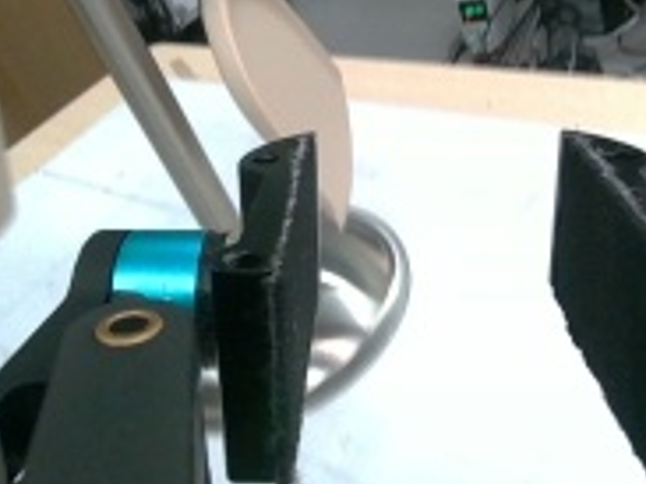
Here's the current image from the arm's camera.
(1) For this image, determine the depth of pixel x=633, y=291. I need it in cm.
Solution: 8.2
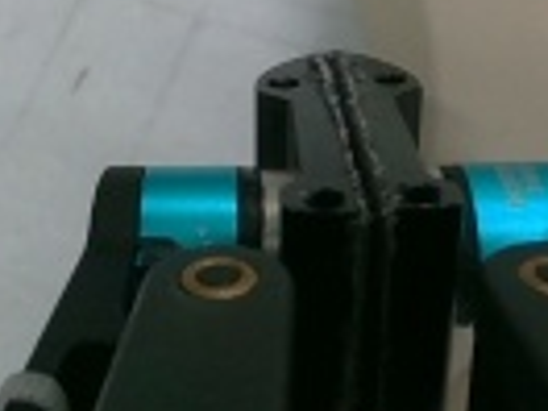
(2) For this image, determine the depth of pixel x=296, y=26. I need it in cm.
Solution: 14.1
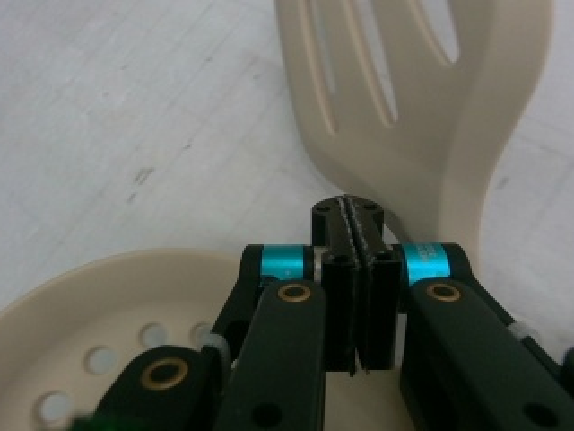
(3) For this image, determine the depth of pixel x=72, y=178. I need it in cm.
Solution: 16.5
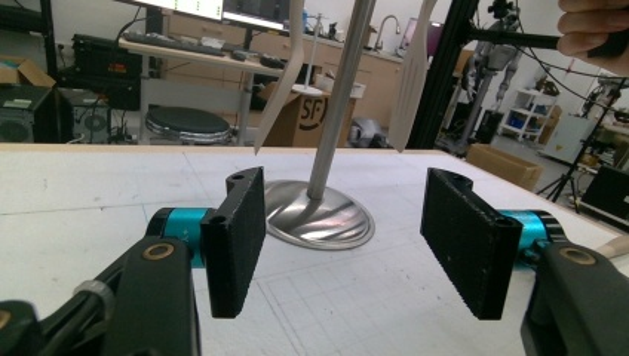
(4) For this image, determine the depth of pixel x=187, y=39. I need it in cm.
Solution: 171.9
